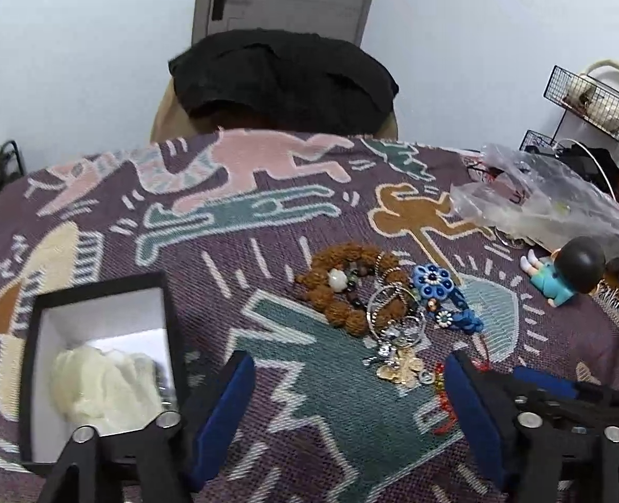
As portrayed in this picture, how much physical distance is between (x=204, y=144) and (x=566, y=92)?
781 mm

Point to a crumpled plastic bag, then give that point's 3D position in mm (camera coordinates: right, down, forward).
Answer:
(538, 204), at (268, -60, 308)

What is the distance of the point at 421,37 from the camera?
3.477 feet

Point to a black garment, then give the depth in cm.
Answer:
[282, 79], 57.4 cm

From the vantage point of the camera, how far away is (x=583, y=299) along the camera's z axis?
0.300m

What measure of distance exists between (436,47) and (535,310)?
3.809 feet

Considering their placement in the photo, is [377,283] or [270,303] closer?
[270,303]

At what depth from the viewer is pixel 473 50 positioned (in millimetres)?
852

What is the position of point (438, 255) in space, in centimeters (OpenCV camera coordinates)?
(13.8, 0.3, 32.5)

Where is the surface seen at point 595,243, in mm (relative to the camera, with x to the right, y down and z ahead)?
(311, -14, 248)

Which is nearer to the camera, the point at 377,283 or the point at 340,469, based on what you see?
the point at 340,469

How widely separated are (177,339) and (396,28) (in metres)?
1.551

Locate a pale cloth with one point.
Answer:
[105,390]

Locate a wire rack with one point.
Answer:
(600, 105)

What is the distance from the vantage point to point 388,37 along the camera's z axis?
49.49 inches

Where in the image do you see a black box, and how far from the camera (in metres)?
[99,350], 0.179 metres

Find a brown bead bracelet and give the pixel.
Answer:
(340,283)

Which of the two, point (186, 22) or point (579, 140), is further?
point (186, 22)

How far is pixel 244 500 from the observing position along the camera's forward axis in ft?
0.461

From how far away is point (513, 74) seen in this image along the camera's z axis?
730 millimetres

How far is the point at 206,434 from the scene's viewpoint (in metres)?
0.071

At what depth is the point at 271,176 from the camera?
402 millimetres

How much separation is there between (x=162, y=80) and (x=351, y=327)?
1.578 meters
